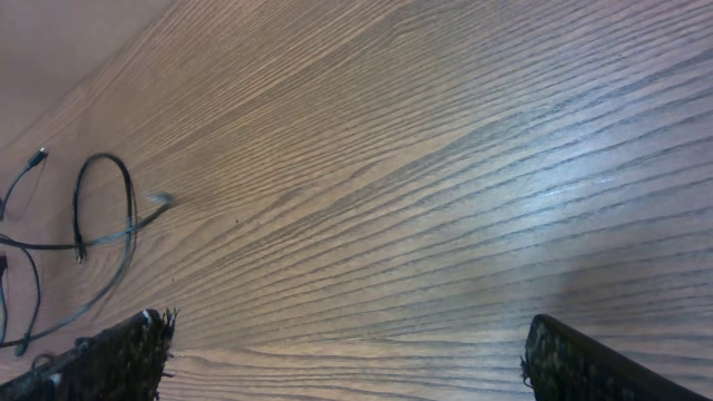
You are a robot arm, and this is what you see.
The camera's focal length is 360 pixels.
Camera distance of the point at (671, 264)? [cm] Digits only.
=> 17.2
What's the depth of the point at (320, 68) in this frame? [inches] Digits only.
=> 11.4
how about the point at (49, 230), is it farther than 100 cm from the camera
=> nope
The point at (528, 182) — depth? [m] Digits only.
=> 0.206
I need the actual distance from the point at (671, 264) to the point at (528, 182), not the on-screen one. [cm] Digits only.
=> 7.5
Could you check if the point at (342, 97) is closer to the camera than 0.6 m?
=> yep
